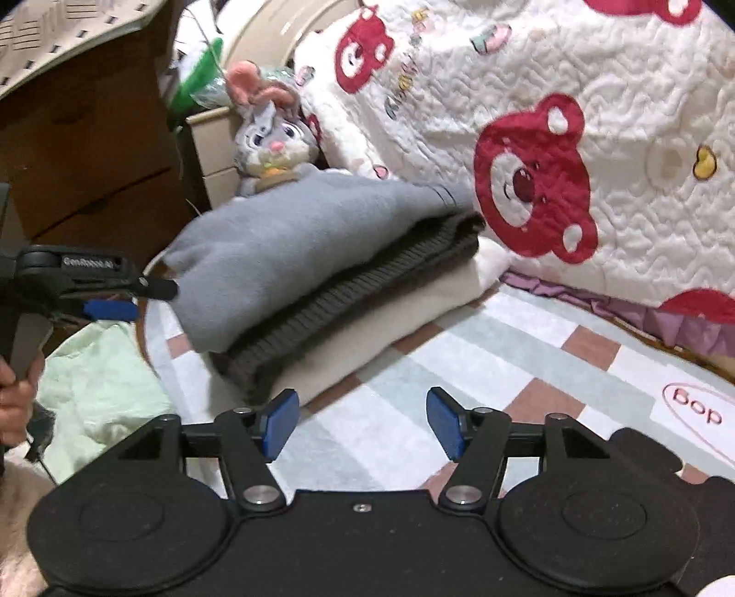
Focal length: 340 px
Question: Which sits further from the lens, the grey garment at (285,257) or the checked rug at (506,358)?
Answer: checked rug

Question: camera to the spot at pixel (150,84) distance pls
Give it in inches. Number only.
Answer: 16

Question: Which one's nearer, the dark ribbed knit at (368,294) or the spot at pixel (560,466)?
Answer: spot at pixel (560,466)

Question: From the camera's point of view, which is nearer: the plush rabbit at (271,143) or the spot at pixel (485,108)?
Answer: spot at pixel (485,108)

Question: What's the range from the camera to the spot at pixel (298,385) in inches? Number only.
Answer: 13

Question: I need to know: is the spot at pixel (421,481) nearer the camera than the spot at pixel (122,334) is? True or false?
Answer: True.

